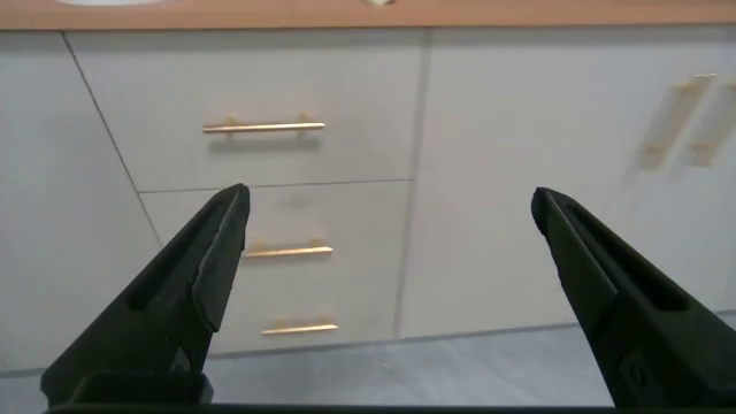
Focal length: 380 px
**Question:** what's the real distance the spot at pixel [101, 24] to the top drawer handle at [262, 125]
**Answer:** The segment joining the spot at pixel [101, 24] and the top drawer handle at [262, 125] has a length of 19.4 cm.

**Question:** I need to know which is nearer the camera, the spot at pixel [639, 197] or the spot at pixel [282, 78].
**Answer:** Looking at the spot at pixel [639, 197] and the spot at pixel [282, 78], the camera sits closer to the spot at pixel [282, 78].

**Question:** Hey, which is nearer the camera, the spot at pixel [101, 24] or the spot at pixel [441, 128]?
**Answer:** Between the spot at pixel [101, 24] and the spot at pixel [441, 128], the one closer to the camera is the spot at pixel [101, 24].

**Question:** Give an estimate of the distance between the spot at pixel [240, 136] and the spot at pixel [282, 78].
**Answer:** The spot at pixel [240, 136] and the spot at pixel [282, 78] sit about 9.9 cm from each other.

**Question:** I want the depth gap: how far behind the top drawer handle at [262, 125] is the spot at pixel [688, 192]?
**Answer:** The extra depth of the spot at pixel [688, 192] over the top drawer handle at [262, 125] is 16.1 cm.

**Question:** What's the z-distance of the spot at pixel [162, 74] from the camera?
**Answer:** The picture puts the spot at pixel [162, 74] at a depth of 43.8 cm.

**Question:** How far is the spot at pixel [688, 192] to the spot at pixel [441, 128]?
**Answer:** The real-world distance between the spot at pixel [688, 192] and the spot at pixel [441, 128] is approximately 48.3 cm.

